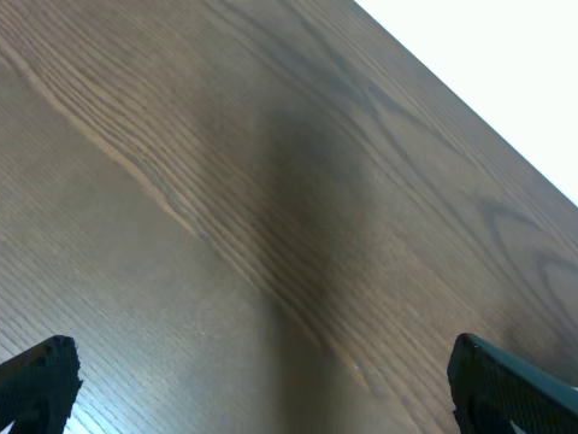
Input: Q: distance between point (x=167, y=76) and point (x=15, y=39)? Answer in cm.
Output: 14.6 centimetres.
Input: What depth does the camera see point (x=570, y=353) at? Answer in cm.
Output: 46.0 centimetres.
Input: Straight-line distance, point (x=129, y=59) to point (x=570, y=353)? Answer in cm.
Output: 57.2 centimetres.
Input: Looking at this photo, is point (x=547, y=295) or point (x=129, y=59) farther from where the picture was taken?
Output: Point (x=547, y=295).
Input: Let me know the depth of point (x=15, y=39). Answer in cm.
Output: 34.9 centimetres.
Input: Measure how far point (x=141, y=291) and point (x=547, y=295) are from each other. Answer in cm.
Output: 44.7 centimetres.
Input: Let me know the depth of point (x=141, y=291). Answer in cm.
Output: 33.2 centimetres.
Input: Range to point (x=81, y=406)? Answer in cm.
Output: 29.6 centimetres.
